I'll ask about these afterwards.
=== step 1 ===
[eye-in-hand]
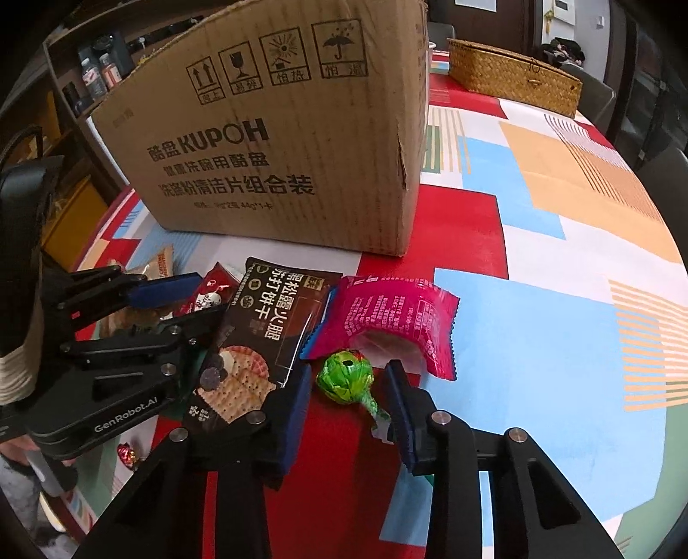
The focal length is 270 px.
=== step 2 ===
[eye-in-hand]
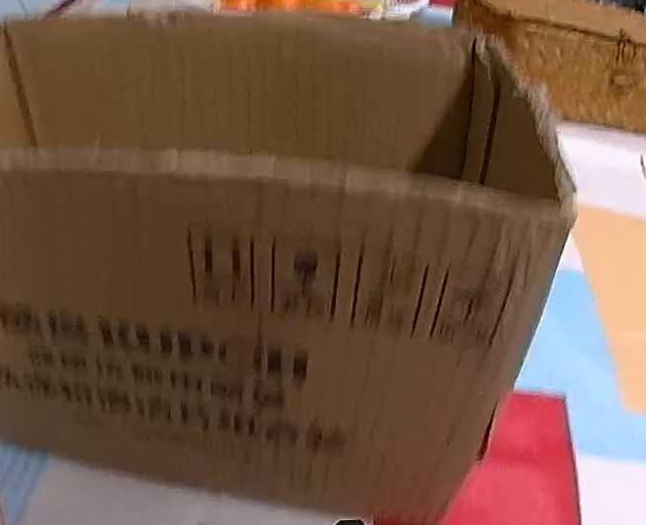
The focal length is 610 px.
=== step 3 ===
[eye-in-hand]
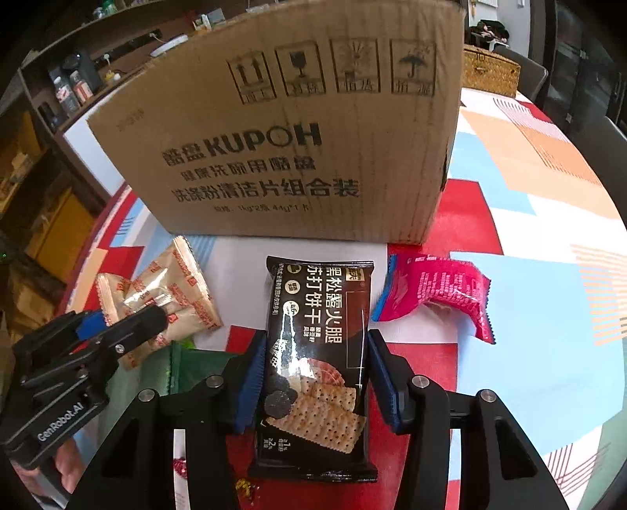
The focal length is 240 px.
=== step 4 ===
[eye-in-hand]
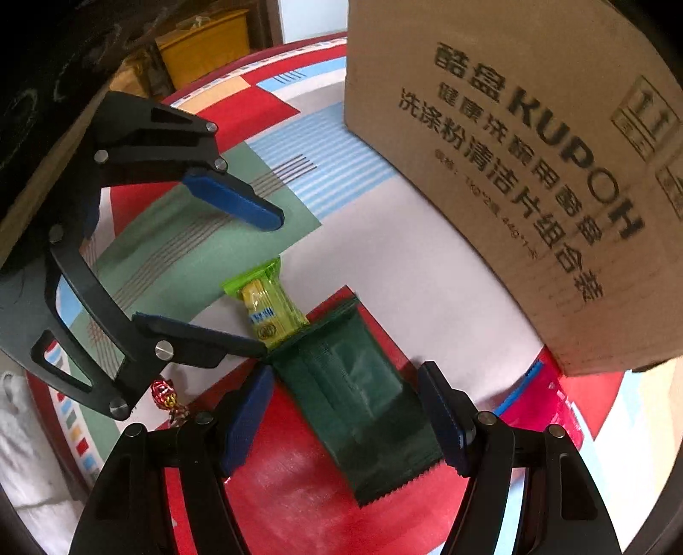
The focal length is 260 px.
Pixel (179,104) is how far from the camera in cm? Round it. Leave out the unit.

20

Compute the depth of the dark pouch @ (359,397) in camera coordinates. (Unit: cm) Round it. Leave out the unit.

11

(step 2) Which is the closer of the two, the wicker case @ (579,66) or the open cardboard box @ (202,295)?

open cardboard box

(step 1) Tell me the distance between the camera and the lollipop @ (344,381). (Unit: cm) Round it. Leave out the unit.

11

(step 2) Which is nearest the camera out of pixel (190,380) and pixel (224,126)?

pixel (190,380)

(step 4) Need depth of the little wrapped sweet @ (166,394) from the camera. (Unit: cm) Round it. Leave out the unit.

10

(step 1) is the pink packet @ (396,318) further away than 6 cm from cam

Yes

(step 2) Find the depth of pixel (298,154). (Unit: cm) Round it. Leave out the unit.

29

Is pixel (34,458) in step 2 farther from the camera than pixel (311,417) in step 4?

Yes

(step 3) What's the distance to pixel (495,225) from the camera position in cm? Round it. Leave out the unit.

16

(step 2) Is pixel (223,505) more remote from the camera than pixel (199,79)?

No

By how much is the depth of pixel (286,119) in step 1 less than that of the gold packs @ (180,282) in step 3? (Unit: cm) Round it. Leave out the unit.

4

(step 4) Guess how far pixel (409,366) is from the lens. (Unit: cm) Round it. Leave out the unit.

12

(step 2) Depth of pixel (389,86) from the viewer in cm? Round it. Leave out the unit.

27

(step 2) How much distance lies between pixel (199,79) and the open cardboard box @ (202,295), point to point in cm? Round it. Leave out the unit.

15

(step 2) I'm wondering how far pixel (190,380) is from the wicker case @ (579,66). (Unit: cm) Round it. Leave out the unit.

48

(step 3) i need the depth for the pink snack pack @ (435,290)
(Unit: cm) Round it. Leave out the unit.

11

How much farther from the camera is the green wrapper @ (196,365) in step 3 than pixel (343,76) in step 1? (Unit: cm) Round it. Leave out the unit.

5

